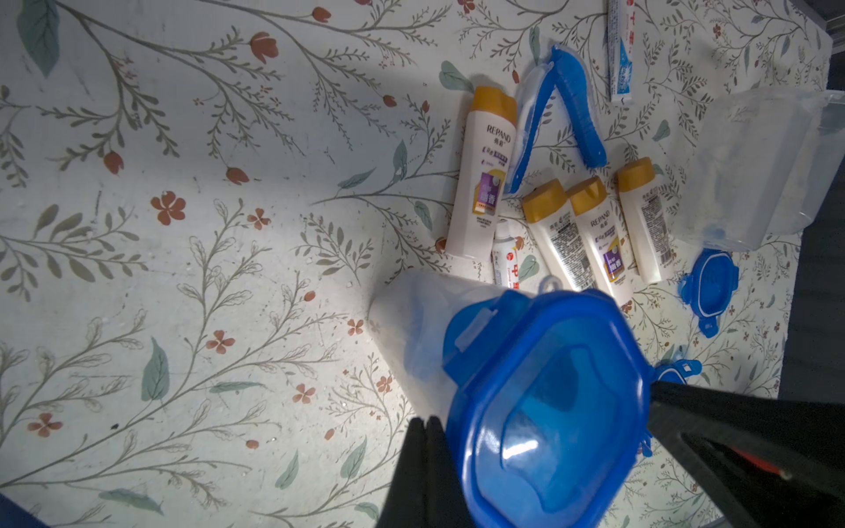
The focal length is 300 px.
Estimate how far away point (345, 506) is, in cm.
22.4
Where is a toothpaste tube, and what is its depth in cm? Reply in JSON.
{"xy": [617, 52], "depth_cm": 27.2}
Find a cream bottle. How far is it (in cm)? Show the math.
Position in the image: (491, 119)
Endpoints: (460, 169), (505, 177)
Apparent span = sqrt((505 - 460)^2 + (177 - 169)^2) = 46 px
True span ≈ 3.4 cm
Depth = focal length * true span / apparent span = 300 * 3.4 / 46 = 22.2 cm
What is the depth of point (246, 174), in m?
0.180
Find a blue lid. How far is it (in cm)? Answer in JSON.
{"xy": [708, 287], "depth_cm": 38.3}
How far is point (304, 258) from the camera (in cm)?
19.7
